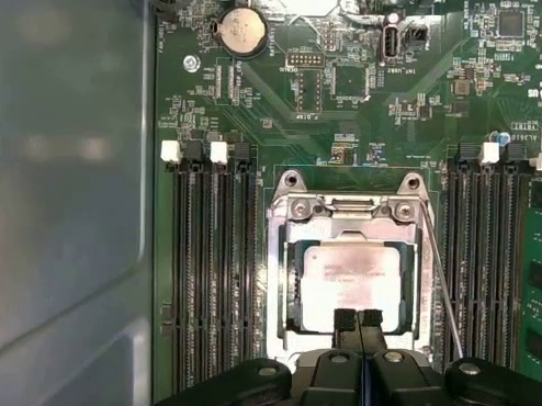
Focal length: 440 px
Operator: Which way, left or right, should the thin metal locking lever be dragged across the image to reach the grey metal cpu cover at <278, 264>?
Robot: left
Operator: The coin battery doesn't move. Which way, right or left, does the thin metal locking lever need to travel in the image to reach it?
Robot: left
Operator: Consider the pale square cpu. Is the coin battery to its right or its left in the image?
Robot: left
